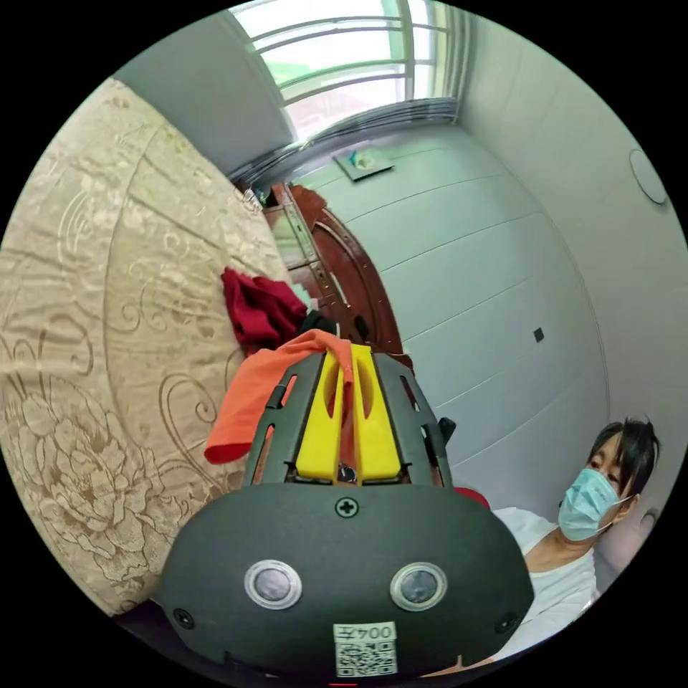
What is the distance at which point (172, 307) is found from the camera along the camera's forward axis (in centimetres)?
43.6

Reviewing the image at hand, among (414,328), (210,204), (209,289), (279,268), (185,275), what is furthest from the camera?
(414,328)

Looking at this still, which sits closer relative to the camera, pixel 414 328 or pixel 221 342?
pixel 221 342

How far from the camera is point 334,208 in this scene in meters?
1.81

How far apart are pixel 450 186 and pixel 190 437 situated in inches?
109.20

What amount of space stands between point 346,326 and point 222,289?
3.148 feet

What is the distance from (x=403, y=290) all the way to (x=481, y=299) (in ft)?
2.48

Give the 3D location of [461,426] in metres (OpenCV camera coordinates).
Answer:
(1.057, 0.718, 1.610)

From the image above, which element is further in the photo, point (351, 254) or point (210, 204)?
point (351, 254)

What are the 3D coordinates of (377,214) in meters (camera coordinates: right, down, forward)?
(0.292, -1.352, 1.740)

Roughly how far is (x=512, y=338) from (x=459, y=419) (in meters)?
0.93

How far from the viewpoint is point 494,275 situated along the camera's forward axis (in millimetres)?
1553

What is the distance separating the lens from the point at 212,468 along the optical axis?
0.35 m

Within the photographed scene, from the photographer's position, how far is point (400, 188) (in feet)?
5.55

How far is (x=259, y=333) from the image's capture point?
73.0 centimetres

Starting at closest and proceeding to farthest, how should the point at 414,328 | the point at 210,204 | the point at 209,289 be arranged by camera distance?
the point at 209,289
the point at 210,204
the point at 414,328

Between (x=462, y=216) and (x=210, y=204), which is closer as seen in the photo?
(x=210, y=204)

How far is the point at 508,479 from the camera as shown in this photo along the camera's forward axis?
58.56 inches

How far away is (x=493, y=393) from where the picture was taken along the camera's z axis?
1.56 metres

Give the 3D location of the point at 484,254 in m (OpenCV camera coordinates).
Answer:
(1.330, -0.932, 1.566)

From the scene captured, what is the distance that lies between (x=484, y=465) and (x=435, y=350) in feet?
4.34

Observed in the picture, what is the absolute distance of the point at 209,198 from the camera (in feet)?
2.60

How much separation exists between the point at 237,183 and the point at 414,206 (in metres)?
1.94
